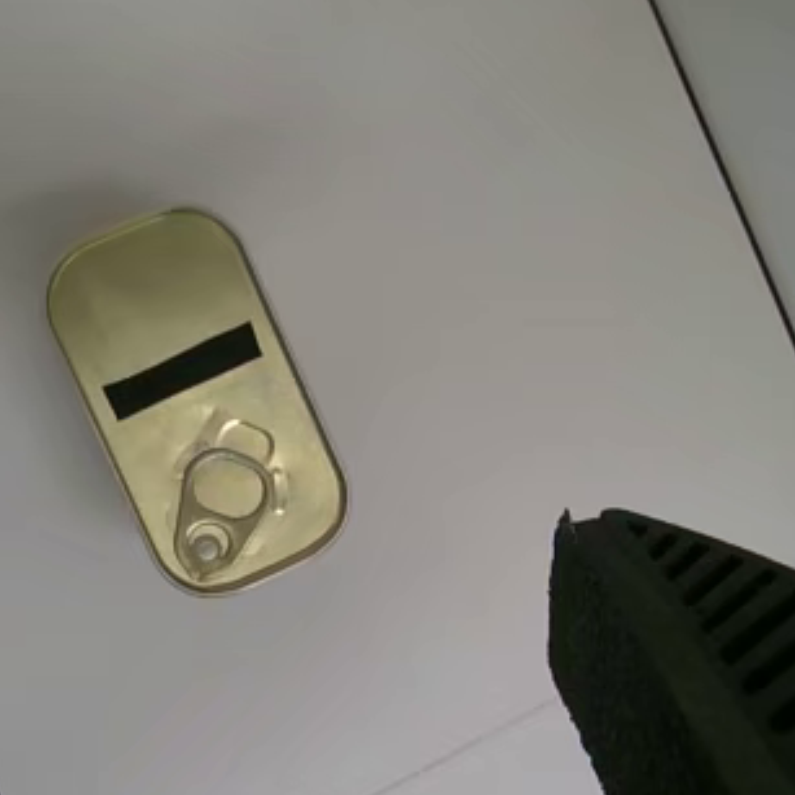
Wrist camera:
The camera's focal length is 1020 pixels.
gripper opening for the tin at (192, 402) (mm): 55
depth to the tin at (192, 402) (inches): 10.7
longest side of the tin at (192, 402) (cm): 10.0
